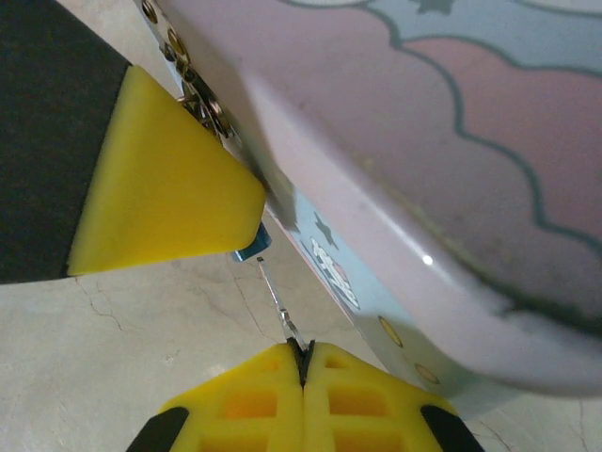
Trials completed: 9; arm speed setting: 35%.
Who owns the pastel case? I can't tell from the photo who owns it.
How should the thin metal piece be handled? Grip firmly, move slowly, don't bend it.
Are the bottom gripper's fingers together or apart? They are together, pinching a thin metal piece.
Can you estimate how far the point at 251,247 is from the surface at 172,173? approximately 0.032 m
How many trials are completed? 9 trials are completed.
